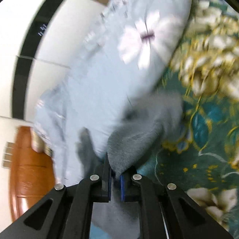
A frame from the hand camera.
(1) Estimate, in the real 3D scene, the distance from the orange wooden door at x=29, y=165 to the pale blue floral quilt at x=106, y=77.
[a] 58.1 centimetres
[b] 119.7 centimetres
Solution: b
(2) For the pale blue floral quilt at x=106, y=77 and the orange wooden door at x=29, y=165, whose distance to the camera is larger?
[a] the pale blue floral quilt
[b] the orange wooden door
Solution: b
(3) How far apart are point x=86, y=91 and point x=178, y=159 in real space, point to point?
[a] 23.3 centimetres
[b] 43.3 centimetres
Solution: b
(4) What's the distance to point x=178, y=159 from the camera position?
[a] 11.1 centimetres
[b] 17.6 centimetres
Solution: b
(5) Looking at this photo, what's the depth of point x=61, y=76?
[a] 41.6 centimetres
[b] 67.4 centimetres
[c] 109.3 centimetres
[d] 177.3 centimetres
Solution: c
